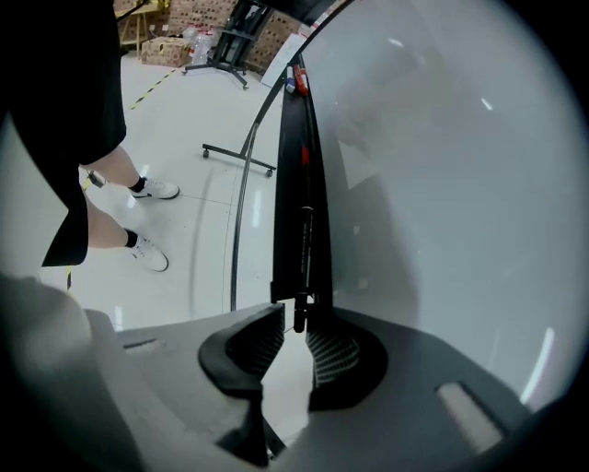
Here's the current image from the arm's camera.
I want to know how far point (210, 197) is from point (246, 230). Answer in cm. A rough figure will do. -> 33 centimeters
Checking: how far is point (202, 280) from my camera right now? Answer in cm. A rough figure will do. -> 70 centimeters
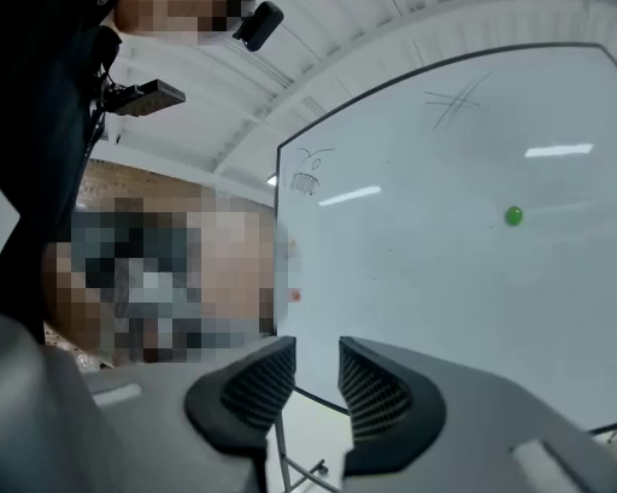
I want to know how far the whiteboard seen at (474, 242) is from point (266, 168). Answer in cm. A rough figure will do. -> 269 centimeters
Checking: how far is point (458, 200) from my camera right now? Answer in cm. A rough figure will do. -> 28 centimeters
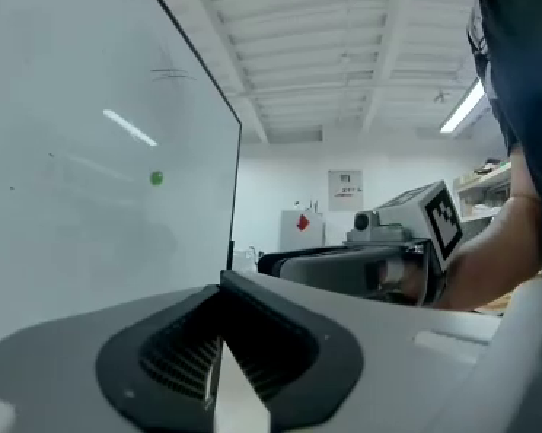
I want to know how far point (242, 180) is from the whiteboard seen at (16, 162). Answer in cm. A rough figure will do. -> 337 centimeters
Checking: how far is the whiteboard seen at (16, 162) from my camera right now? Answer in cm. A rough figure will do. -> 15 centimeters
